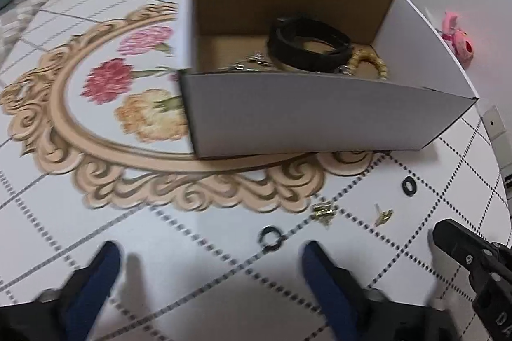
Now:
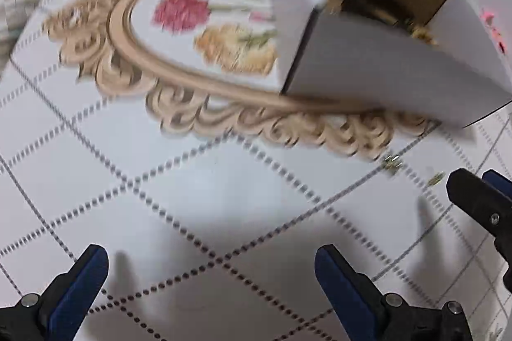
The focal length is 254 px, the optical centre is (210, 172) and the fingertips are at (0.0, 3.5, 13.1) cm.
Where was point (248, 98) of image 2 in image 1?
[161, 165]
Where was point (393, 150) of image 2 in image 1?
[325, 196]
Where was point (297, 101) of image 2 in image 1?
[210, 162]
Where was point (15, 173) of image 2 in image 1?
out of view
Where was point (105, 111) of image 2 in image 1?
[43, 185]
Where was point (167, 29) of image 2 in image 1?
[94, 101]
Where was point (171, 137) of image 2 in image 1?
[93, 209]
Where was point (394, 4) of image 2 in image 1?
[330, 30]
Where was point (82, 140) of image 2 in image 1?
[26, 212]
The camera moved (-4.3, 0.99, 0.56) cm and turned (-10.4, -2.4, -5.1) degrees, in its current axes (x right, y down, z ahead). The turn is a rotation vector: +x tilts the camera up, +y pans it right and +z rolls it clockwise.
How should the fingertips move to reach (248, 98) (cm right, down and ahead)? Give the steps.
In image 1: (161, 165)
Lens distortion: small
Without the rotation = (161, 165) rotated by (10.4, 2.4, 5.1) degrees = (174, 114)
Disparity in x = 174 - 248 = -74 px
Pixels from centre = 174 - 210 = -36 px
Depth = (focal length · move right - pixels from centre · move ahead) / disparity = (254 · (-4.3) - (-36) · 0.56) / (-74) = (-1092.2 - (-20.16)) / (-74) = -1072.04 / (-74) = 14.5 cm
Right of the camera ≈ 2.3 cm
Down from the camera ≈ -4.4 cm
Offset = (right, down, depth) - fingertips = (2.3, -4.4, 14.5) - (0.0, 3.5, 13.1) = (2.3, -7.9, 1.4) cm
Would closing now pinch that exact spot? no
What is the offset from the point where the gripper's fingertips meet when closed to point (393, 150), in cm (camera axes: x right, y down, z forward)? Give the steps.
In image 1: (325, 196)
Lens distortion: too large to triangulate
Estimated depth ≈ 13.0 cm
Right of the camera ≈ 11.6 cm
Down from the camera ≈ -1.5 cm
Offset = (right, down, depth) - fingertips = (11.6, -1.5, 13.0) - (0.0, 3.5, 13.1) = (11.6, -5.0, -0.1) cm
Would closing now pinch that exact spot? no
